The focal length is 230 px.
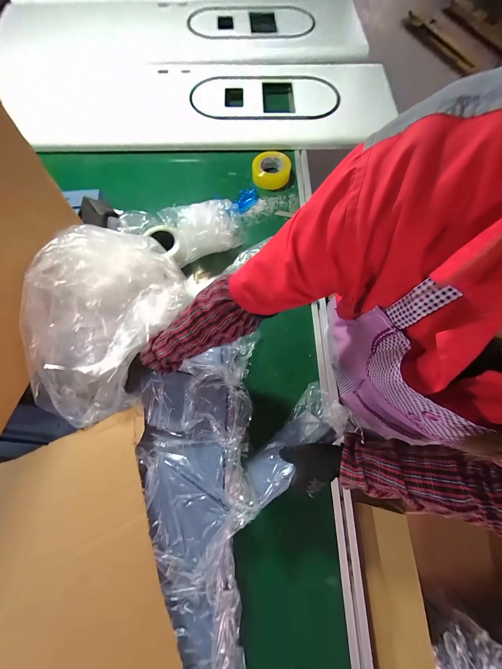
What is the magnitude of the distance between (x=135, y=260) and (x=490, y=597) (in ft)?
3.732

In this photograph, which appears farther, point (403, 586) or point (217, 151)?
point (217, 151)

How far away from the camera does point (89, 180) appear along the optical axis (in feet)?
3.219

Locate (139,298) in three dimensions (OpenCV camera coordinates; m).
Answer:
(-0.247, -0.080, 0.515)

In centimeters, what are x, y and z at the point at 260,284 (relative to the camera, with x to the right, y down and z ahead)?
(1.2, -6.2, 28.8)

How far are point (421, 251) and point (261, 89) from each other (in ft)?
4.126

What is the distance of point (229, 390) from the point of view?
1.815 ft

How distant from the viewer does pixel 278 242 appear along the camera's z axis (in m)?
0.259

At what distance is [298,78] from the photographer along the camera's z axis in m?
0.941

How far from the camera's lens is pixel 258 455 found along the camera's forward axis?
528 millimetres

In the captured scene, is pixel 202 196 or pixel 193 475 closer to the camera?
pixel 193 475

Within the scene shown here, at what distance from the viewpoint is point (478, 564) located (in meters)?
0.590

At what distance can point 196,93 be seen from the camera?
97.1cm

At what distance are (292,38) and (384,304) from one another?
4.964ft

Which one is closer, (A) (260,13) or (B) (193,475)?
(B) (193,475)

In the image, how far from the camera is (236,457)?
0.513 m

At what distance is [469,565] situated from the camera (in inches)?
23.34

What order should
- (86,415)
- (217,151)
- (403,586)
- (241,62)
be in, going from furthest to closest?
(241,62)
(217,151)
(403,586)
(86,415)

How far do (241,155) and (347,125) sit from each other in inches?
20.02

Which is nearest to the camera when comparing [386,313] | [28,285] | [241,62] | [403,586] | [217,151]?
[386,313]

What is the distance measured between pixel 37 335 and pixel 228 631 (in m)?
0.657

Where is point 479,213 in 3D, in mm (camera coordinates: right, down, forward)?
(146, -78, 149)

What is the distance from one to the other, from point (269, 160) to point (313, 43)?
0.744m
